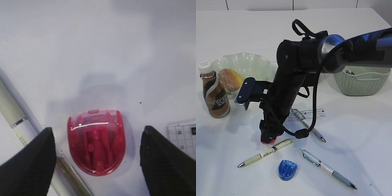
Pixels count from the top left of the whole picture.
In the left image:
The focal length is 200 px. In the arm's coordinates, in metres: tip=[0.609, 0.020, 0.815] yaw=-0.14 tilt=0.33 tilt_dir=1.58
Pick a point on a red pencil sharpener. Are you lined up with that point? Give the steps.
Red pencil sharpener: at (97, 140)
Going straight down, the gripper lands at: (96, 127)
Gap right in the picture ≈ 0.000 m
Gap up in the picture ≈ -0.009 m
Picture right, in the arm's axes = (cos(yaw), sin(yaw)) = (cos(-0.14), sin(-0.14)) = (0.990, -0.140)
Picture up, in the arm's axes = (-sin(yaw), cos(yaw)) = (0.140, 0.990)
Move = gap right × picture right + gap up × picture up = 0.000 × (0.990, -0.140) + (-0.009) × (0.140, 0.990) = (-0.001, -0.009) m
Target = tip + move = (0.609, 0.020) + (-0.001, -0.009) = (0.608, 0.011) m
Length of the move = √((-0.001)² + (-0.009)²) = 0.009 m
Lined up (within 0.02 m)? 0.009 < 0.02, so yes
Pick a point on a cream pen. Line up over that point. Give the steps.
Cream pen: at (3, 98)
Going straight down, the gripper lands at: (96, 127)
Gap right in the picture ≈ -0.064 m
Gap up in the picture ≈ 0.018 m
Picture right, in the arm's axes = (cos(yaw), sin(yaw)) = (cos(-0.14), sin(-0.14)) = (0.990, -0.140)
Picture up, in the arm's axes = (-sin(yaw), cos(yaw)) = (0.140, 0.990)
Move = gap right × picture right + gap up × picture up = -0.064 × (0.990, -0.140) + 0.018 × (0.140, 0.990) = (-0.061, 0.027) m
Target = tip + move = (0.609, 0.020) + (-0.061, 0.027) = (0.548, 0.047) m
Length of the move = √((-0.061)² + 0.027²) = 0.067 m
Lined up to begin with (within 0.02 m)? 0.067 ≥ 0.02, so no
